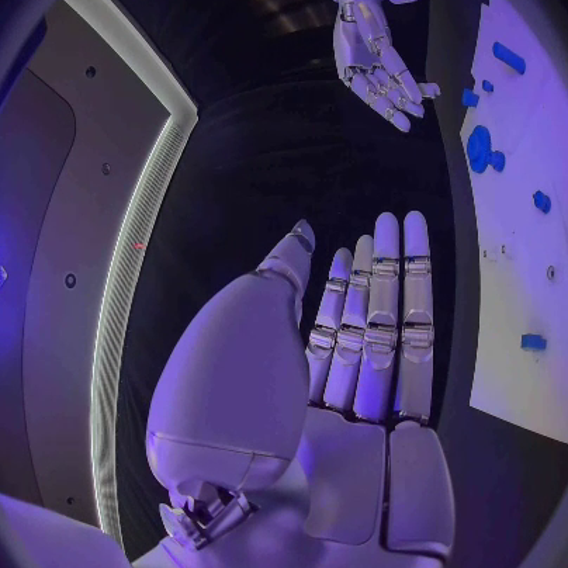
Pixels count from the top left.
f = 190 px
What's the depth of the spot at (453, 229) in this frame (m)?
0.462 meters, roughly.
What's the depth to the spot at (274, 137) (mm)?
Approximately 820 millimeters.
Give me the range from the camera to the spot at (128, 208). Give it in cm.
I'd say 103.2 centimeters.
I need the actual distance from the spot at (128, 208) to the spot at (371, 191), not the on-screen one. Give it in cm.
The distance is about 145.0 centimeters.
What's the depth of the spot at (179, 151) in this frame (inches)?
Maybe 47.7 inches.
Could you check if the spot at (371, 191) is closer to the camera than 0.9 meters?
yes
